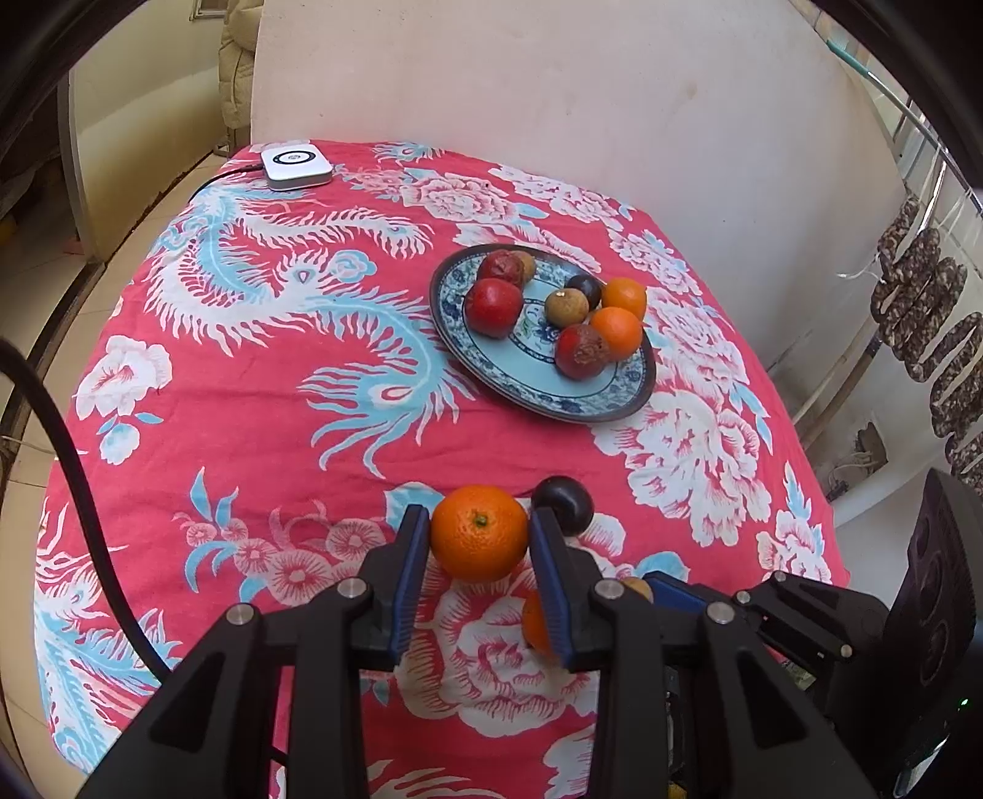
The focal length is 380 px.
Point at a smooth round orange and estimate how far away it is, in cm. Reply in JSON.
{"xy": [479, 539], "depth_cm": 11.1}
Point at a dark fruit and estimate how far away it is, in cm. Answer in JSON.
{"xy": [558, 492], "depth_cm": 14.8}
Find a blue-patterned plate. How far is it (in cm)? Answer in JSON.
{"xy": [516, 364], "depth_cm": 20.2}
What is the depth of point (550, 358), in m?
0.212
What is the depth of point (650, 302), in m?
0.302
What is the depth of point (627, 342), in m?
0.204
